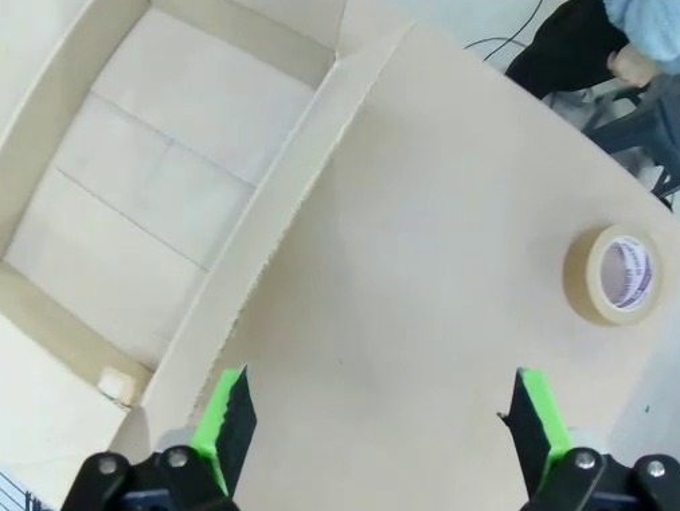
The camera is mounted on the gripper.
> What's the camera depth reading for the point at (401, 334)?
49.0cm
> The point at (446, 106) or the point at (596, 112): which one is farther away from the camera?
The point at (596, 112)
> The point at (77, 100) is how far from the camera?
45.9cm
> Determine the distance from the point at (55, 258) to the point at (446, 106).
46.3cm
